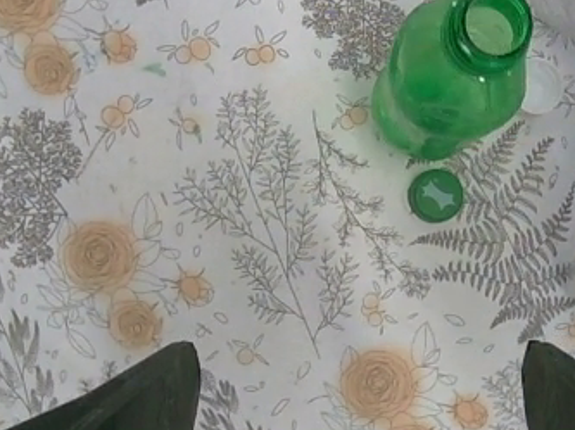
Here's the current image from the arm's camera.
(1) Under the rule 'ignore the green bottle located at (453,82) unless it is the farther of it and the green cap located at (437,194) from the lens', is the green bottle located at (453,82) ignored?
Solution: yes
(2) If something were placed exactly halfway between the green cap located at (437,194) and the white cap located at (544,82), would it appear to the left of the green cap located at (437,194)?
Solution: no
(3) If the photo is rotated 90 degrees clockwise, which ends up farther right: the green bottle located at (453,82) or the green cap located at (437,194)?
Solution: the green bottle
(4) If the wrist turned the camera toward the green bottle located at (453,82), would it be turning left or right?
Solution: right
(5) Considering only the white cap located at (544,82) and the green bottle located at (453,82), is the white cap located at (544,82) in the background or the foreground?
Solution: the background
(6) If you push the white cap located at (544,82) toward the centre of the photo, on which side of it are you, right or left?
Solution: right
